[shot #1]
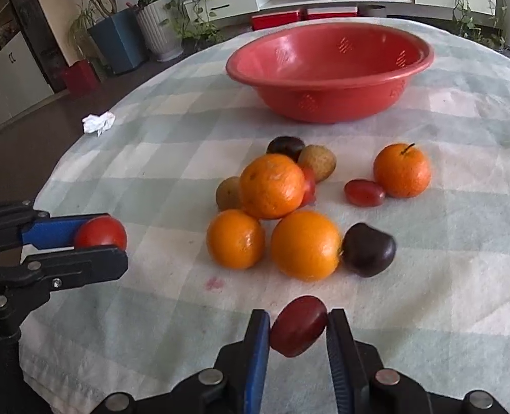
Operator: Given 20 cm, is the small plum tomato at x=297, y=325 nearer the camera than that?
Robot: yes
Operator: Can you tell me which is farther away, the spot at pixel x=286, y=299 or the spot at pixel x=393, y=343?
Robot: spot at pixel x=286, y=299
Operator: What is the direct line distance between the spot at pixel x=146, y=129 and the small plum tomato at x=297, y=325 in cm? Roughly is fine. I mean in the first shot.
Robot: 32
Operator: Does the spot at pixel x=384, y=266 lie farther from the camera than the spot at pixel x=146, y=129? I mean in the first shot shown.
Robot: no
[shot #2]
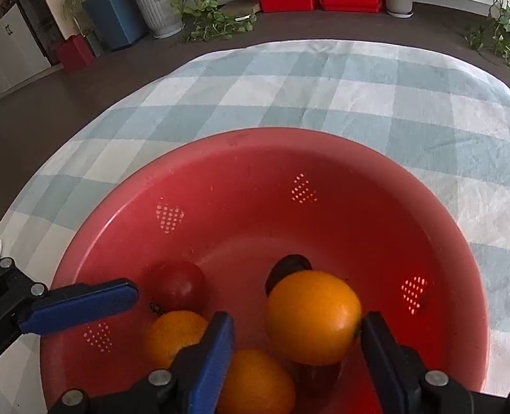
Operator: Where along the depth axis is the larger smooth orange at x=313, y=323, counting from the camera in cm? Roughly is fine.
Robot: 10
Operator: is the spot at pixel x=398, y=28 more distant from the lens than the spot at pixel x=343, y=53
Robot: yes
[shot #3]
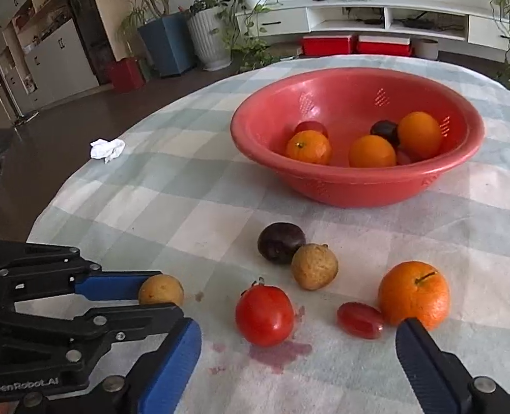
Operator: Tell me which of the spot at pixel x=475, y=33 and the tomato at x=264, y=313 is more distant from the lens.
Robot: spot at pixel x=475, y=33
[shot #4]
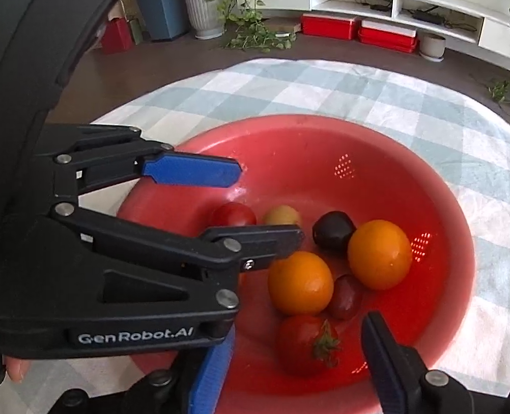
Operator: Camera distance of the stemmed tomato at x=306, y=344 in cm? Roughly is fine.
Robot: 13
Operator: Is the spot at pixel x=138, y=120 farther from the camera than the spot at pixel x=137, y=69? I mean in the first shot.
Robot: no
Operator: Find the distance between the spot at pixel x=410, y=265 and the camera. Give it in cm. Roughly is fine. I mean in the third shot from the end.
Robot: 12
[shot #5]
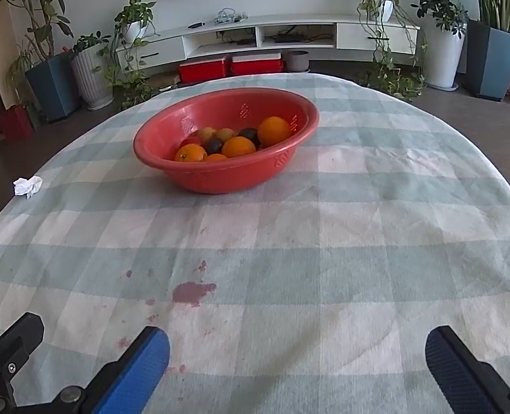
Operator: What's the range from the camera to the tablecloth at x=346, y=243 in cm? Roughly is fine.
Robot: 24
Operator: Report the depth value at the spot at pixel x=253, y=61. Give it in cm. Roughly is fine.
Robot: 200
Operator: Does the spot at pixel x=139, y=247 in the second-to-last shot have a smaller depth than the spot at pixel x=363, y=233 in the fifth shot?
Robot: yes
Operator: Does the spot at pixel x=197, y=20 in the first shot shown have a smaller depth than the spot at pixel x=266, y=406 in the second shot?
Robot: no
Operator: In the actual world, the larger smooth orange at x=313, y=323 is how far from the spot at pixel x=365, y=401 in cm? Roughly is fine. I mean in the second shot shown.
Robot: 5
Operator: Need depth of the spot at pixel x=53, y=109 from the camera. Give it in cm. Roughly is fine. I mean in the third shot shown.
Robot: 355
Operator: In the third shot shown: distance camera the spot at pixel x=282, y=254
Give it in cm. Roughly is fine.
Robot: 19
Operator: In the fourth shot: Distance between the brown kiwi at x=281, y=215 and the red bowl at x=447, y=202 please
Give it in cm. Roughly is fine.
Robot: 10
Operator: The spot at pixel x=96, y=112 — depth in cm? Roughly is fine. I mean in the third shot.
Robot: 246
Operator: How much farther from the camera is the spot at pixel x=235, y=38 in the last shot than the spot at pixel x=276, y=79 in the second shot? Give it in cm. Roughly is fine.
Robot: 176
